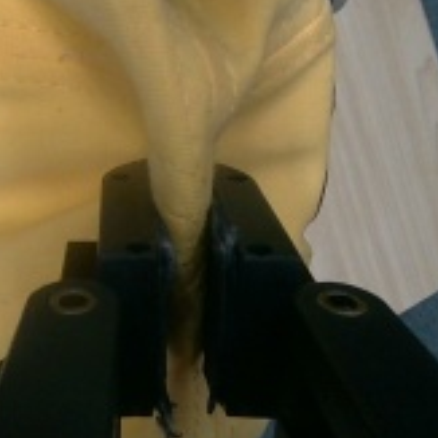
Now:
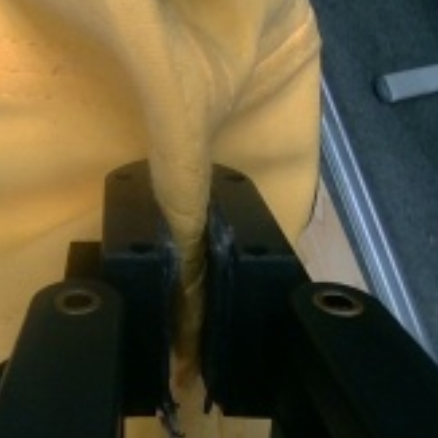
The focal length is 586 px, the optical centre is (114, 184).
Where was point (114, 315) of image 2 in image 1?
on the gripper
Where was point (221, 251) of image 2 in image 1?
on the gripper
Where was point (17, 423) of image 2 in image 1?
on the gripper
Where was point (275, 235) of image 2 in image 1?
on the gripper
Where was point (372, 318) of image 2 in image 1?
on the gripper
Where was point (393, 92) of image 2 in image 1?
out of view
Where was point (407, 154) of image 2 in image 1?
out of view
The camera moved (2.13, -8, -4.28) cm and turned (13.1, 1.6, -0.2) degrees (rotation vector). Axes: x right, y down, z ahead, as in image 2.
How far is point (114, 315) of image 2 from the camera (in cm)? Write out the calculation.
In image 1: it moves with the camera, so can't triangulate
Estimated depth ≈ 7.0 cm
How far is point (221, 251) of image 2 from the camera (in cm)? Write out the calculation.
In image 1: it moves with the camera, so can't triangulate
Estimated depth ≈ 8.3 cm
